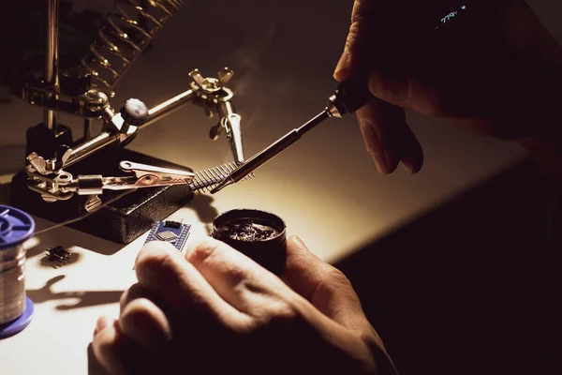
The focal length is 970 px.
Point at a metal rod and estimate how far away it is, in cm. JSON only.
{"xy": [112, 136], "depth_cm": 54.3}
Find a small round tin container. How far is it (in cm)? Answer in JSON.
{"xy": [254, 236], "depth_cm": 48.2}
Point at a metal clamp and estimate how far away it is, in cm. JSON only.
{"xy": [220, 105], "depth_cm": 60.7}
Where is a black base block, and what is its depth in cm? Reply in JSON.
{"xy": [115, 213], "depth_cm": 54.6}
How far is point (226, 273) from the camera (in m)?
0.413
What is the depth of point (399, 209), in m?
0.623
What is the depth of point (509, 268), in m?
0.586
